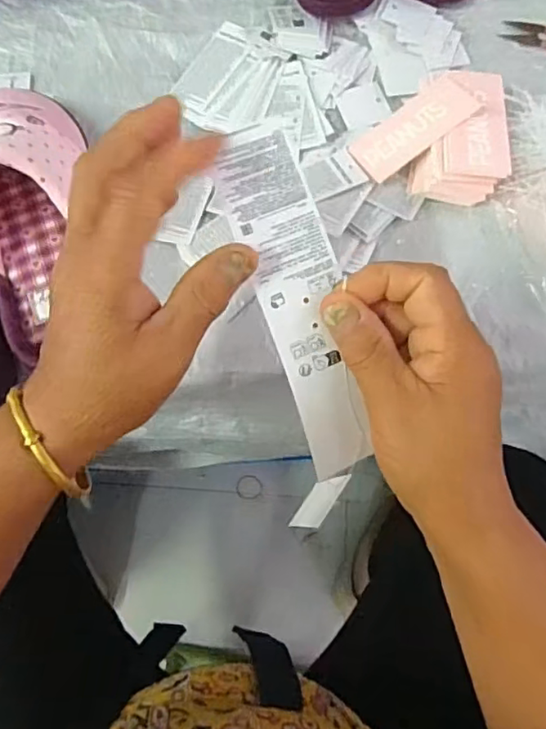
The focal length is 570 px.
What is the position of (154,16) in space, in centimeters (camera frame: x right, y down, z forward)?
(-10.5, -31.1, 48.2)

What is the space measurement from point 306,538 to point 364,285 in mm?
678

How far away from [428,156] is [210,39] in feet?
0.72

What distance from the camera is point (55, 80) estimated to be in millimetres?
470

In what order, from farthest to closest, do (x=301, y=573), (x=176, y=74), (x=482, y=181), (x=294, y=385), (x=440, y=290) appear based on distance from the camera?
(x=301, y=573)
(x=176, y=74)
(x=482, y=181)
(x=294, y=385)
(x=440, y=290)

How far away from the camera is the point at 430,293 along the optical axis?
25.7cm

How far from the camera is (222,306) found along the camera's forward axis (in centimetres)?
25.8

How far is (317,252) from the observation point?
0.907 feet

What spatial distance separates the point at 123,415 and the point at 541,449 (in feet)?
1.84

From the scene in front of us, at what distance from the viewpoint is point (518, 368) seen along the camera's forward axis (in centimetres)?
40.9

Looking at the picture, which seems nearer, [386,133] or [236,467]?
[386,133]

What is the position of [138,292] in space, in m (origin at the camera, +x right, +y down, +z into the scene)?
(-0.058, -0.031, 0.242)

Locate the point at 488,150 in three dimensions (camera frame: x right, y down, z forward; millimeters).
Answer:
(159, -159, 412)

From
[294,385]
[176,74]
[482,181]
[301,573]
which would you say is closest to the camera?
[294,385]

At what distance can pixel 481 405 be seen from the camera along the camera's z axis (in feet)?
0.85

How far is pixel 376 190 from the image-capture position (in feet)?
1.39

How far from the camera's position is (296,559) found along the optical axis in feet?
2.85

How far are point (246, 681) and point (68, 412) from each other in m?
0.28

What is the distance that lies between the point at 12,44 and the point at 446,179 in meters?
0.39

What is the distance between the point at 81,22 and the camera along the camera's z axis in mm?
484

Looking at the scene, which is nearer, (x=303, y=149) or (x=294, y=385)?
(x=294, y=385)

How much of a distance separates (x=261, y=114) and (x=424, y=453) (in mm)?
323

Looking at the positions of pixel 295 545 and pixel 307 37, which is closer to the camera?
pixel 307 37
